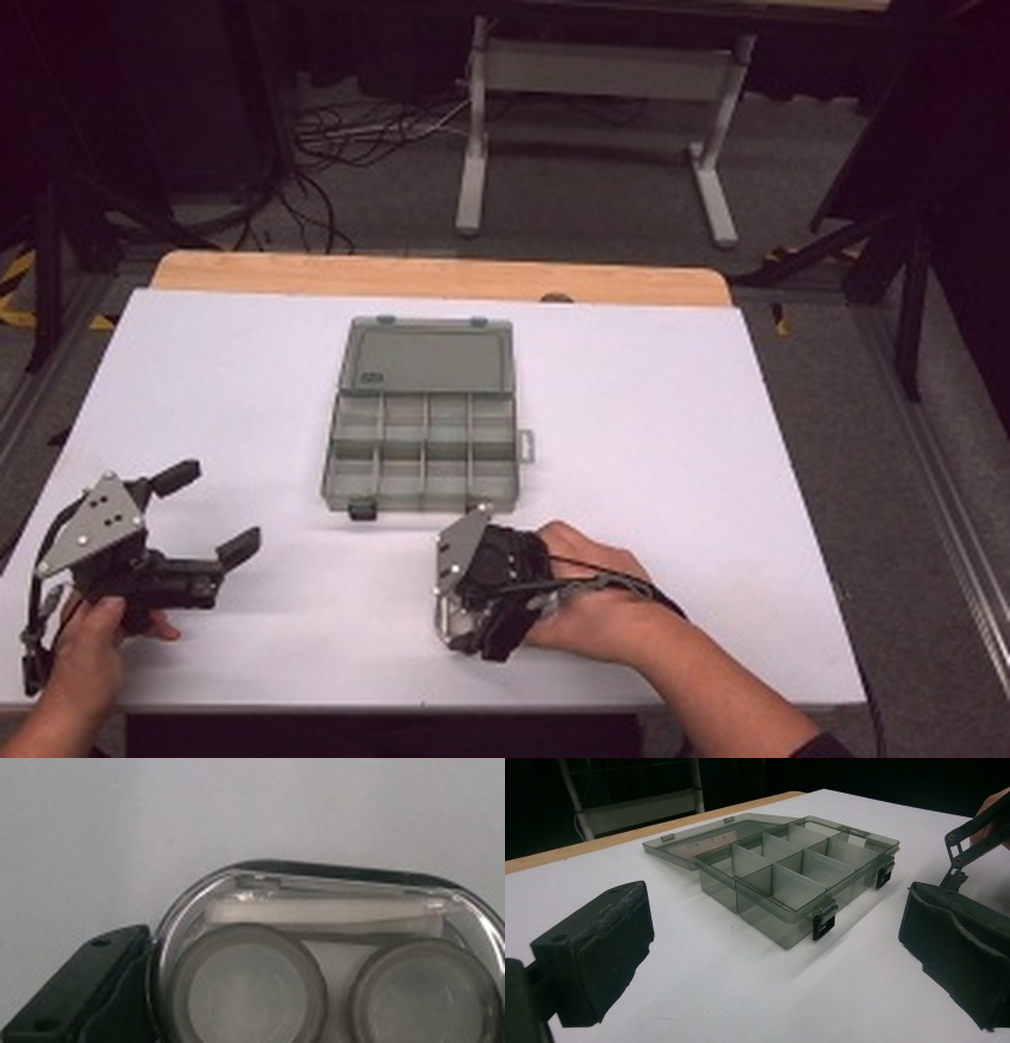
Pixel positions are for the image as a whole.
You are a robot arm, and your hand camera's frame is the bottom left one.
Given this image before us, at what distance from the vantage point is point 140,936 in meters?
0.088

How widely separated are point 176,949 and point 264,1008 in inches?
0.63

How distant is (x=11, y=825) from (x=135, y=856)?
0.086ft

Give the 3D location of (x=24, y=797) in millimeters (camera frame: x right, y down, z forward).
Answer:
(-47, -21, 120)

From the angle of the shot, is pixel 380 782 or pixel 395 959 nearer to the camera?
pixel 395 959

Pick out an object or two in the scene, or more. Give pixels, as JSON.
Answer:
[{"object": "clear oval case", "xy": [333, 995]}]

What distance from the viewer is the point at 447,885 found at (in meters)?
0.083

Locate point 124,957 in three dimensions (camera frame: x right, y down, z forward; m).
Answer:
(-0.018, 0.008, 0.082)

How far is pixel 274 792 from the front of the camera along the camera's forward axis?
0.119 metres

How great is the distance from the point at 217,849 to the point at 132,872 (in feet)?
0.059

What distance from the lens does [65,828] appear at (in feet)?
0.387

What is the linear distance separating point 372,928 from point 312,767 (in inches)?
1.98

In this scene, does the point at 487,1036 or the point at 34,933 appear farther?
the point at 34,933

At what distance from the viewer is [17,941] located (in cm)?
11.3

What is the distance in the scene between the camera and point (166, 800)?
0.119 m

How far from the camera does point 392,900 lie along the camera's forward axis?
0.082 meters

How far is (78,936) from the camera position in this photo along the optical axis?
0.114 metres
